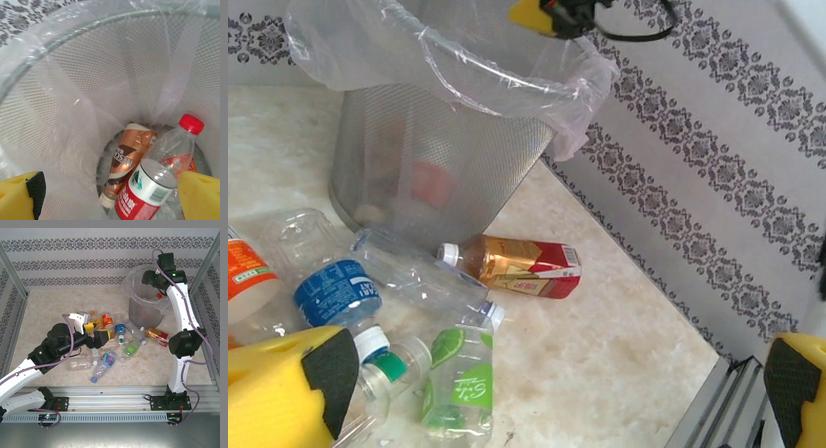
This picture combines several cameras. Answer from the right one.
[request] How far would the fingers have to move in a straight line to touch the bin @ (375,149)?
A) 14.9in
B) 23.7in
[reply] A) 14.9in
